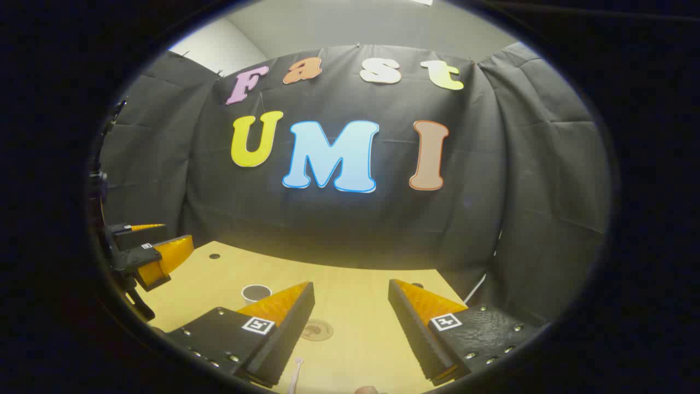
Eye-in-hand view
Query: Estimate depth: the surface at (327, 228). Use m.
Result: Roughly 0.678m from the viewpoint.
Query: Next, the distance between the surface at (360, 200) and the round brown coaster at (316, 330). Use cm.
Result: Best guess: 50.9cm.
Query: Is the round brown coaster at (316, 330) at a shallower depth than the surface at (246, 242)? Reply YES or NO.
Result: YES
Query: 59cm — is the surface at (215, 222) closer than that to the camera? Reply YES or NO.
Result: NO
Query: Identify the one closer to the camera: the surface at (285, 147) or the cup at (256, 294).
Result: The closer one is the cup at (256, 294).
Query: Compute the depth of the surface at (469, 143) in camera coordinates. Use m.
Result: Its depth is about 0.601m.
